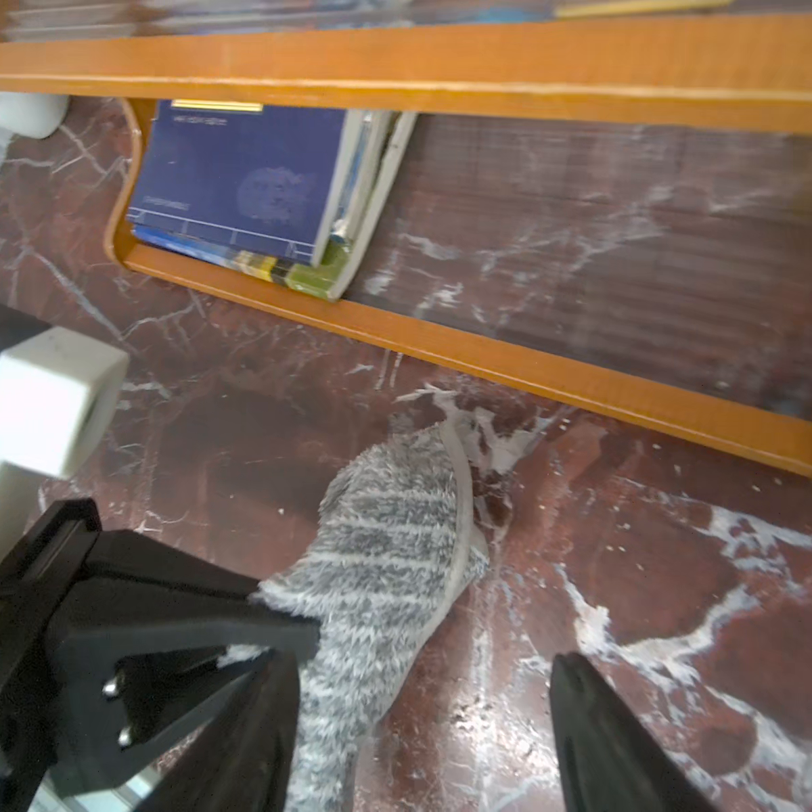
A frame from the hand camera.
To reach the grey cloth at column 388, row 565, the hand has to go left.
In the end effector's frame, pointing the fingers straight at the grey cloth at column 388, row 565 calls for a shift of 1.3cm left and 3.9cm down.
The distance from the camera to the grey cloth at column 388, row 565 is 17.3cm.
